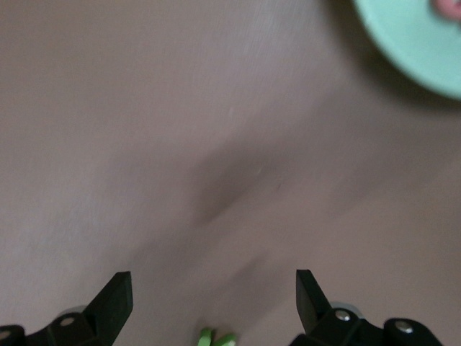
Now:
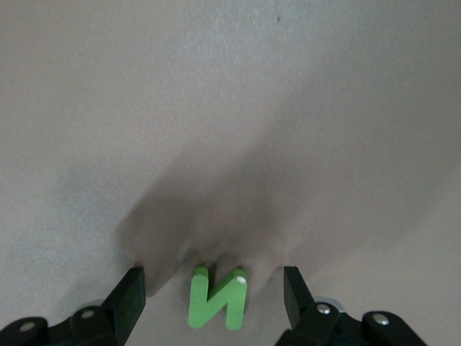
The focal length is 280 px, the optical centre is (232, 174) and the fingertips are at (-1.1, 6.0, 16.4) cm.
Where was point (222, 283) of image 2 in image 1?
[219, 343]
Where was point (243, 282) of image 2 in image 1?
[232, 345]
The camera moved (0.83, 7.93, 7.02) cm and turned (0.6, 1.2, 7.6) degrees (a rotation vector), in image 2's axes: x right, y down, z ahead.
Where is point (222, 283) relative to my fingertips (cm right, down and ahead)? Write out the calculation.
In image 1: (219, 343)
Lens distortion: small
With the camera's turn undone = (219, 343) rotated by (-0.6, -1.2, -7.6) degrees = (236, 348)
Parallax in y = 348 - 283 = 65 px
Pixels from centre = 348 - 174 = 174 px
Depth = (focal length * move down - pixels from centre * move ahead) / parallax = (280 * 7.93 - 174 * 7.02) / 65 = (2220.4 - 1221.48) / 65 = 998.92 / 65 = 15.4 cm
Right of the camera = (x - centre x) * depth / focal length = (222 - 232) * 15.4 / 280 = -0.6 cm
Down from the camera = (y - centre y) * depth / focal length = (283 - 174) * 15.4 / 280 = 6.0 cm
Offset = (right, down, depth) - fingertips = (-0.6, 6.0, 15.4) - (-1.1, 6.0, 16.4) = (0.5, 0.0, -1.0) cm
If I closed now, would that point be between the fingertips? yes
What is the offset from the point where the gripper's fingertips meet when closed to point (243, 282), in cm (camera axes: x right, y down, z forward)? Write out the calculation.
In image 1: (232, 345)
Lens distortion: small
With the camera's turn undone = (232, 345) rotated by (-0.6, -1.2, -7.6) degrees = (249, 348)
Parallax in y = 348 - 282 = 66 px
Pixels from centre = 348 - 174 = 174 px
Depth = (focal length * move down - pixels from centre * move ahead) / parallax = (280 * 7.93 - 174 * 7.02) / 66 = (2220.4 - 1221.48) / 66 = 998.92 / 66 = 15.1 cm
Right of the camera = (x - centre x) * depth / focal length = (243 - 232) * 15.1 / 280 = 0.6 cm
Down from the camera = (y - centre y) * depth / focal length = (282 - 174) * 15.1 / 280 = 5.8 cm
Offset = (right, down, depth) - fingertips = (0.6, 5.8, 15.1) - (-1.1, 6.0, 16.4) = (1.7, -0.2, -1.3) cm
If I closed now, would that point be between the fingertips? yes
